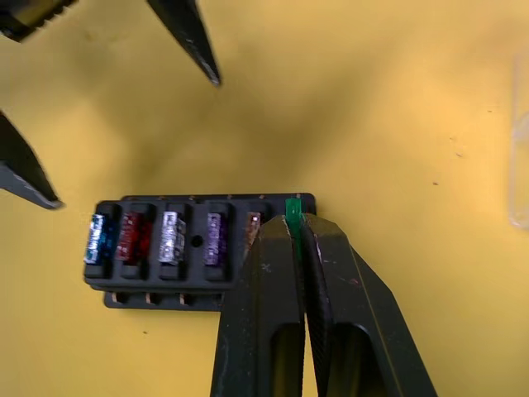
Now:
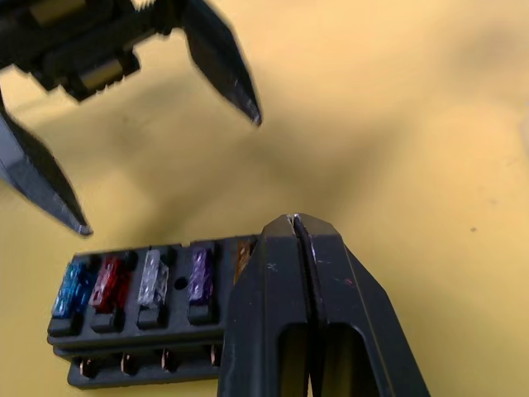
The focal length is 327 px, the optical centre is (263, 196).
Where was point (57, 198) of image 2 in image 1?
[27, 186]
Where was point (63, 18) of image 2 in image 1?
out of view
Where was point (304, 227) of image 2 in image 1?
on the gripper
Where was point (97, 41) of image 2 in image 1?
out of view
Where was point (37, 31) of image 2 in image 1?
out of view
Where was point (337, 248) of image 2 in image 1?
on the gripper
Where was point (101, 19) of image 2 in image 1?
out of view
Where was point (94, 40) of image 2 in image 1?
out of view
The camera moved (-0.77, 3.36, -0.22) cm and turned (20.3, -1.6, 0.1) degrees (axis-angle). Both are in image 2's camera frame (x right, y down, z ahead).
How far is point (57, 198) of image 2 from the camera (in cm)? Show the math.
Match in image 1: (27, 186)
Lens distortion: small
Without the rotation = (27, 186) rotated by (-20.3, 1.6, -0.1) degrees = (29, 305)
Disparity in y = 305 - 198 = 107 px
Pixels from centre = 305 - 196 = 109 px
Depth = (focal length * move down - pixels from centre * move ahead) / disparity = (327 * 3.36 - 109 * (-0.22)) / 107 = (1098.72 - (-23.98)) / 107 = 1122.7 / 107 = 10.5 cm
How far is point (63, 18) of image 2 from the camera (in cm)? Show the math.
Match in image 1: out of view, so can't triangulate
Depth by eye: about 11.9 cm
